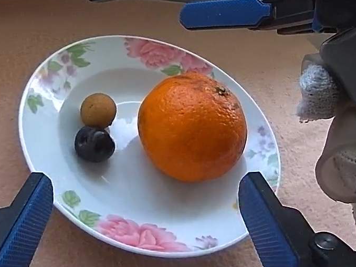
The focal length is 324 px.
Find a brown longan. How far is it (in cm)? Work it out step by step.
Pixel: (98, 109)
Opposite edges: (80, 107), (115, 113)
Size in pixels = sqrt((115 - 80)^2 + (113 - 107)^2) = 36 px
Physical size ≈ 2.4 cm
Depth = focal length * physical size / size in pixels = 324 * 2.4 / 36 = 21.6 cm
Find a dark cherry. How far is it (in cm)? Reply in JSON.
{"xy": [95, 144], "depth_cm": 19.1}
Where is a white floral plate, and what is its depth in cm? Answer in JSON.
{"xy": [142, 207], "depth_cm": 18.3}
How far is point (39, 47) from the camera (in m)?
0.268
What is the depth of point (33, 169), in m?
0.156
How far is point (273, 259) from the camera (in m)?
0.078
